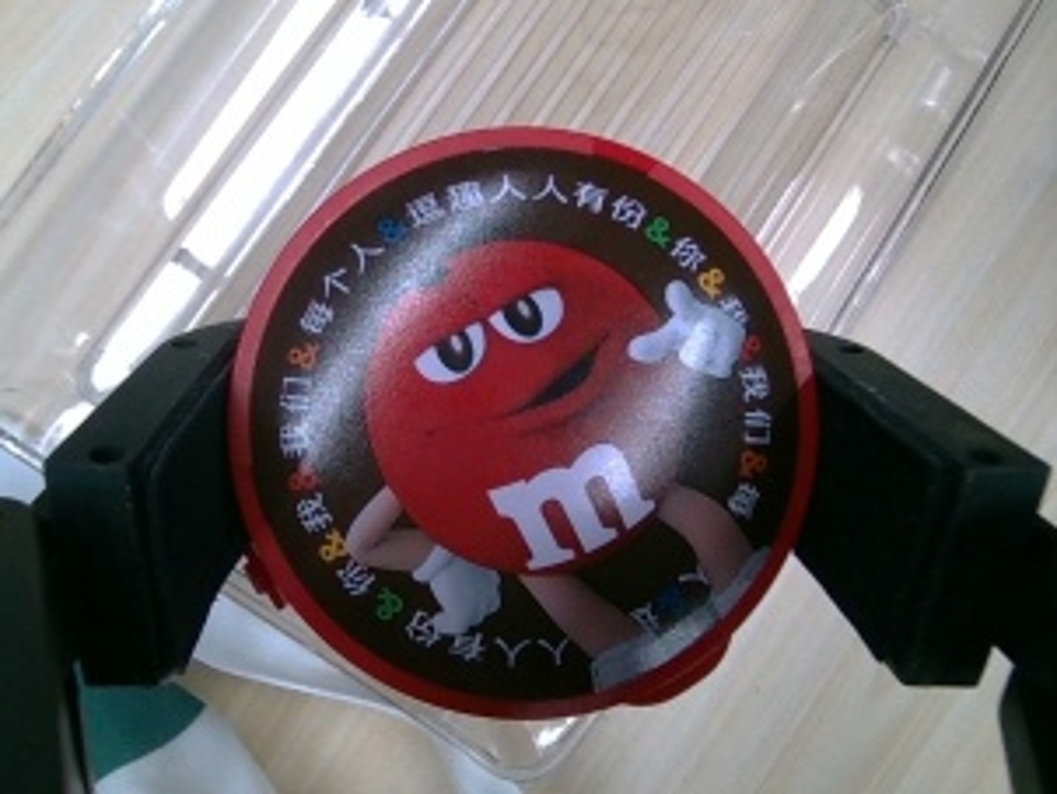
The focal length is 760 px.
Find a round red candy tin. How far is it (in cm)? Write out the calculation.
Position in the image: (523, 386)
Endpoints: (523, 131), (523, 715)
Span in the image = 715 - 131 = 584 px
True span ≈ 6.5 cm
Depth = focal length × true span / span in the image = 760 × 6.5 / 584 = 8.5 cm
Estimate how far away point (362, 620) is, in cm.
8.4
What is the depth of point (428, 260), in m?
0.084
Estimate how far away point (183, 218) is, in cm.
23.4
